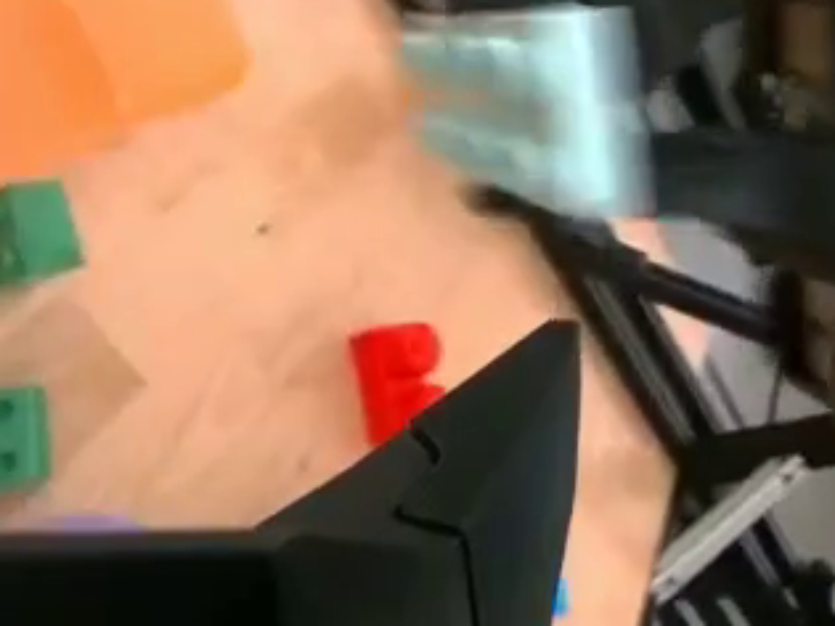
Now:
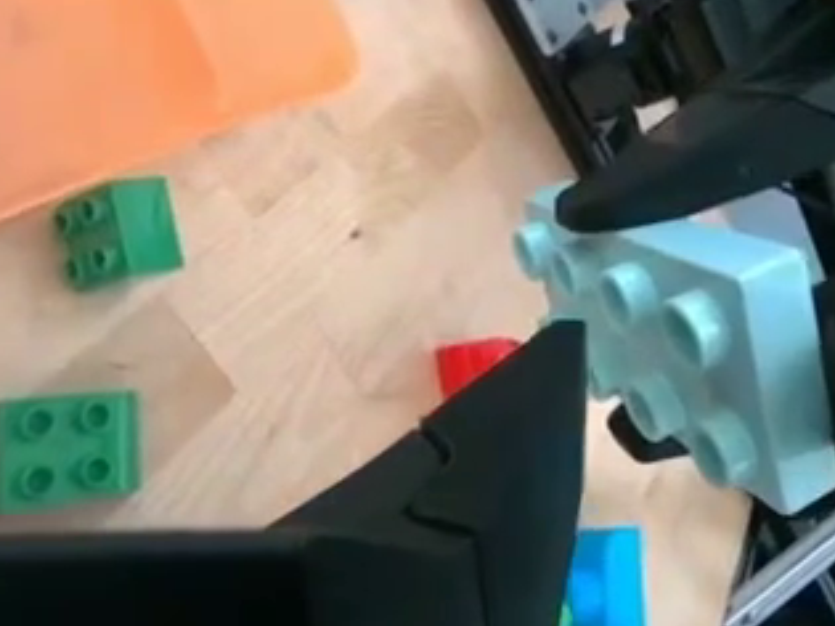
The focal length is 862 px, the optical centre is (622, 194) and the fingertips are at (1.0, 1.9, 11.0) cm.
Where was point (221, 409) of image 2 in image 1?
[131, 401]
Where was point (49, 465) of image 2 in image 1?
out of view
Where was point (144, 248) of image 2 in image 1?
[44, 248]
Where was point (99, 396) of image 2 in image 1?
[4, 392]
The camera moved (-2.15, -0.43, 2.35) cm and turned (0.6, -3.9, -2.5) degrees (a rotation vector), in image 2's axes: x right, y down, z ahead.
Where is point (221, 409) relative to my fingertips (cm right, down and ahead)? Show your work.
Same point in image 1: (131, 401)
Lens distortion: small
Without the rotation = (131, 401) rotated by (-0.6, 3.9, 2.5) degrees = (197, 383)
Parallax in y = 383 - 409 = -26 px
Pixels from centre = 383 - 194 = 189 px
Depth = (focal length · move down - pixels from centre · move ahead) / parallax = (862 · (-0.43) - 189 · 2.35) / (-26) = (-370.66 - 444.15) / (-26) = -814.81 / (-26) = 31.3 cm
Right of the camera ≈ -14.7 cm
Down from the camera ≈ 7.9 cm
Offset = (right, down, depth) - fingertips = (-14.7, 7.9, 31.3) - (1.0, 1.9, 11.0) = (-15.7, 6.0, 20.3) cm
Is that point where the fingertips would close? no
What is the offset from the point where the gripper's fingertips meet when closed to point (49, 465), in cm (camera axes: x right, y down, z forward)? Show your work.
Same point in image 1: out of view, so can't triangulate
Estimated depth ≈ 24.6 cm
Right of the camera ≈ -16.6 cm
Down from the camera ≈ 7.9 cm
Offset = (right, down, depth) - fingertips = (-16.6, 7.9, 24.6) - (1.0, 1.9, 11.0) = (-17.6, 6.0, 13.6) cm
Is that point where the fingertips would close? no
